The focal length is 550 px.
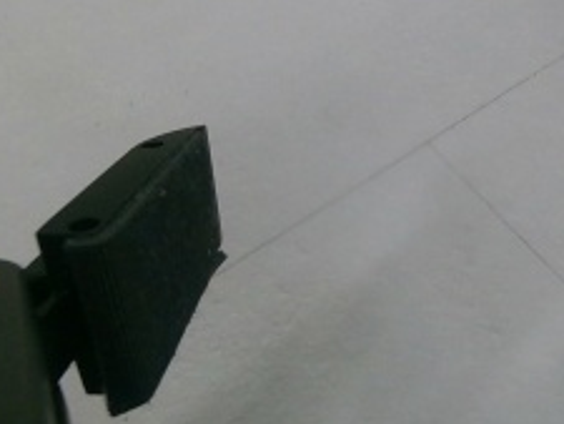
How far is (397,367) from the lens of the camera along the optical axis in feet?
0.46

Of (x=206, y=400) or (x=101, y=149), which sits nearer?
(x=206, y=400)

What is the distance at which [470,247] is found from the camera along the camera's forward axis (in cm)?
15.4

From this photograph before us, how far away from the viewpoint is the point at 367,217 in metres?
0.16

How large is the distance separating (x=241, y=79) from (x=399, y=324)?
101 mm

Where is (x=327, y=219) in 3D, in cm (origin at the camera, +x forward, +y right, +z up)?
(16.3, 1.4, -0.2)

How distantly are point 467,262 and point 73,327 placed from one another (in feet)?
0.35

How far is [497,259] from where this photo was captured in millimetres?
151

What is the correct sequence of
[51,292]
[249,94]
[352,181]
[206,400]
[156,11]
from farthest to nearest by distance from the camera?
[156,11]
[249,94]
[352,181]
[206,400]
[51,292]

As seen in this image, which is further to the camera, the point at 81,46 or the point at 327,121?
the point at 81,46

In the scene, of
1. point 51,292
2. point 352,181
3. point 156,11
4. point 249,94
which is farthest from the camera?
point 156,11

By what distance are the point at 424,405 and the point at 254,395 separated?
0.142 feet

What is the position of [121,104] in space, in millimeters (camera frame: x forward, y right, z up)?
(192, -52, 36)

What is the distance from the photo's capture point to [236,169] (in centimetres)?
17.5

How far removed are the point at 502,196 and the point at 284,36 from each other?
99 mm

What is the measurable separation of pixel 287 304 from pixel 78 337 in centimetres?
7.6

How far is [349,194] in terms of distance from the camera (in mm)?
167

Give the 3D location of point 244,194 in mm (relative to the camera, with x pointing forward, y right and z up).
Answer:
(171, -11, 5)

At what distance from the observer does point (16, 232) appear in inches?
6.71

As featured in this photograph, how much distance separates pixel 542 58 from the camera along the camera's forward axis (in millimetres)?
187

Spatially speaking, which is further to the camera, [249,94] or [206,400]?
[249,94]

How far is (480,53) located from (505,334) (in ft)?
0.34

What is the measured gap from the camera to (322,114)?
0.601 feet
